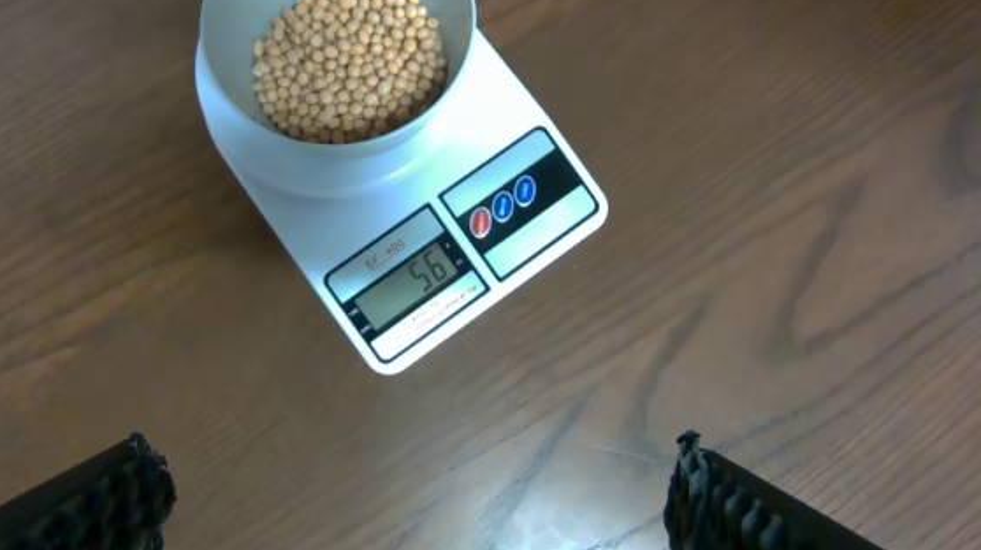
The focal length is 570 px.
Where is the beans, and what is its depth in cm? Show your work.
Pixel: (350, 57)
Endpoints: (255, 95), (438, 22)
Span in the image = √((438 - 255)² + (95 - 22)²) = 197 px
Actual span ≈ 9.6 cm
Depth = focal length × actual span / span in the image = 570 × 9.6 / 197 = 27.8 cm
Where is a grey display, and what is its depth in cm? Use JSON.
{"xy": [415, 275], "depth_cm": 29.4}
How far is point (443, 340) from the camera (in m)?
0.307
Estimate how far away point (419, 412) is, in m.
0.302
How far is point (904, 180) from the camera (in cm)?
31.6
